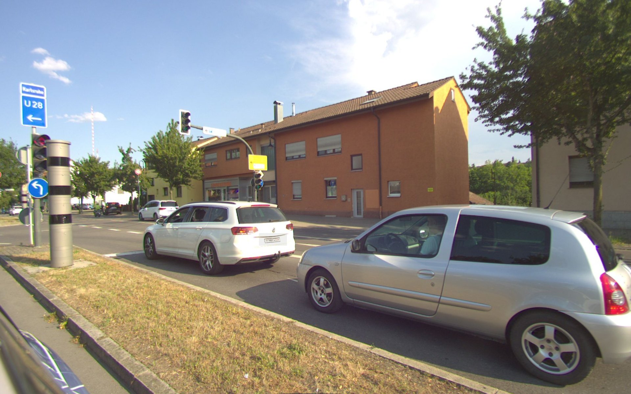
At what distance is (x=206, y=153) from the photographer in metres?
34.8

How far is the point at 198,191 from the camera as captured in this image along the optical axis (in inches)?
1539

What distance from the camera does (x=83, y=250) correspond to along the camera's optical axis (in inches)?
382

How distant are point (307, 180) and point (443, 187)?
10063 mm

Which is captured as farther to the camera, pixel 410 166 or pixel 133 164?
pixel 133 164

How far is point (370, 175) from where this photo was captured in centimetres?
2144

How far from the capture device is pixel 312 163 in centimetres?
2491

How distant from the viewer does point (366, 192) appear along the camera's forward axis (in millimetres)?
21664

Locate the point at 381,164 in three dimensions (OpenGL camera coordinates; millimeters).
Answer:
(4528, 1943, -20864)

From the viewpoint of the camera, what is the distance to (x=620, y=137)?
42.4 feet

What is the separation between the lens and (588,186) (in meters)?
13.9

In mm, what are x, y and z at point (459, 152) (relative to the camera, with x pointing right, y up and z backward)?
(9778, 2736, -21489)

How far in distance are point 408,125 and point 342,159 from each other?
5.12 m

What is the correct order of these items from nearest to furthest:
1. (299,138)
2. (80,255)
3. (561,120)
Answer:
1. (80,255)
2. (561,120)
3. (299,138)

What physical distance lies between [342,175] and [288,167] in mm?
5635

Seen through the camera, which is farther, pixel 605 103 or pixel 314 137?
pixel 314 137

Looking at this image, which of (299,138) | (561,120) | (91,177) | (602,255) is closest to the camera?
(602,255)

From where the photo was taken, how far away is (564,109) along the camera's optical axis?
10806 mm

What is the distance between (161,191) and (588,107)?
138 feet

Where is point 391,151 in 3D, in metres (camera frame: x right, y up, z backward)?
(5.05, 2.67, -20.37)

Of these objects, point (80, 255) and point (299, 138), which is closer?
point (80, 255)

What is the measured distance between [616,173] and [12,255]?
20629 millimetres

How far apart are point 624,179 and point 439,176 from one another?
7.77 metres
